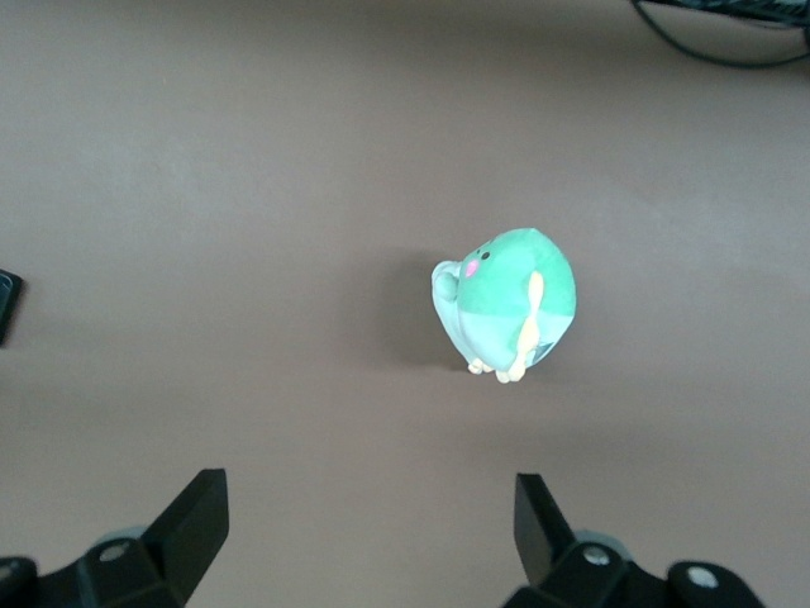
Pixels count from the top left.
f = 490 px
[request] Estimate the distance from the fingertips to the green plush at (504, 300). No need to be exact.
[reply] Around 27 cm
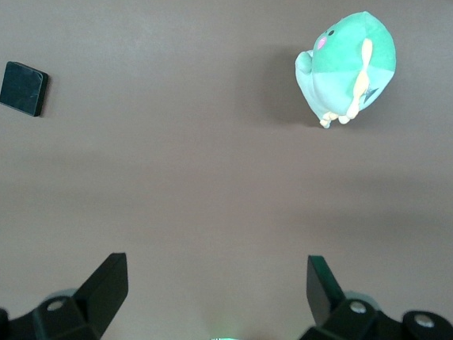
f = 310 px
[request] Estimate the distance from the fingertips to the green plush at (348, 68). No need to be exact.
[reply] Around 30 cm
